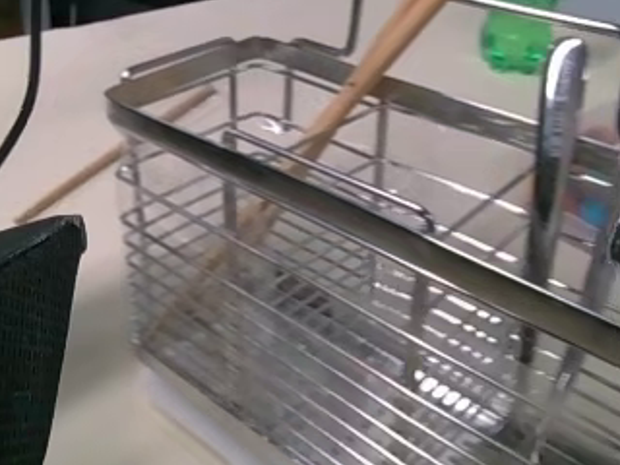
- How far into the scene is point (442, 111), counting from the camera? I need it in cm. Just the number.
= 26.3
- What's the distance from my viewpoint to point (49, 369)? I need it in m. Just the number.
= 0.086
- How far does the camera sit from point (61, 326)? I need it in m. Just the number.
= 0.090
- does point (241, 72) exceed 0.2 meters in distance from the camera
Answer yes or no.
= Yes
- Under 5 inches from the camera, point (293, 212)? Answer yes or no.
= No
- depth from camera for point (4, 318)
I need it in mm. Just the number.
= 72
